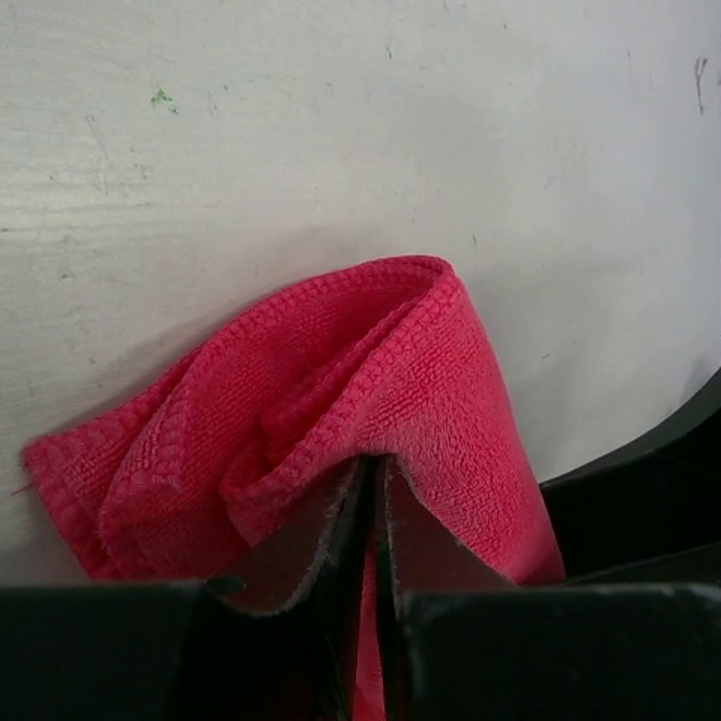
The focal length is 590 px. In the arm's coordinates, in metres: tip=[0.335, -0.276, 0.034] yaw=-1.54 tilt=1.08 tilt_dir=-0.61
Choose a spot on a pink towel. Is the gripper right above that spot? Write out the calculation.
Pink towel: pixel (367, 359)
Where the gripper would land: (372, 462)
Error right in the image ≈ -0.010 m
Error up in the image ≈ 0.026 m
Image right, in the arm's axes = (cos(yaw), sin(yaw)) = (cos(-1.54), sin(-1.54)) = (0.031, -1.000)
Image up, in the arm's axes = (-sin(yaw), cos(yaw)) = (1.000, 0.031)
Move = error right × image right + error up × image up = -0.010 × (0.031, -1.000) + 0.026 × (1.000, 0.031) = (0.026, 0.011) m
Target = tip + move = (0.335, -0.276) + (0.026, 0.011) = (0.361, -0.265) m
Length of the move = √(0.026² + 0.011²) = 0.028 m
Lined up (within 0.02 m)? 0.028 ≥ 0.02, so no
